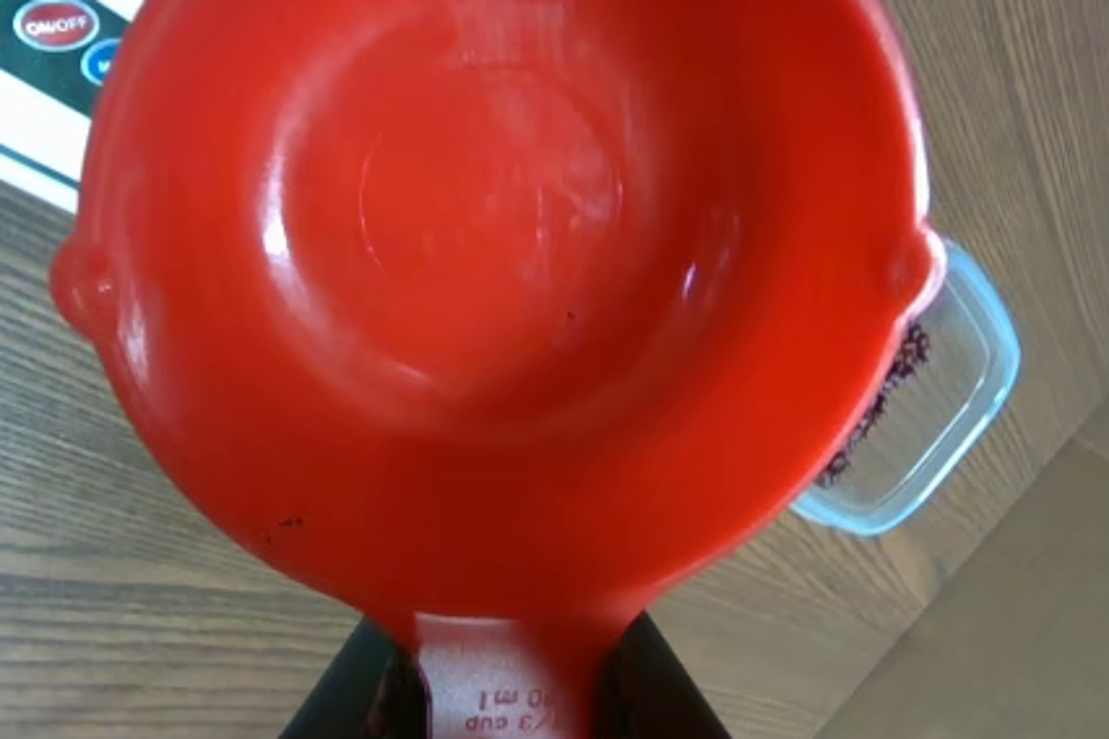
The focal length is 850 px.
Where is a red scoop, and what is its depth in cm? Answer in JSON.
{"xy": [501, 266], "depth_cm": 9.2}
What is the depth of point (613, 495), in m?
0.086
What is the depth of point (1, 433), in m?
0.232
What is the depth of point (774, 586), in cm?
55.3
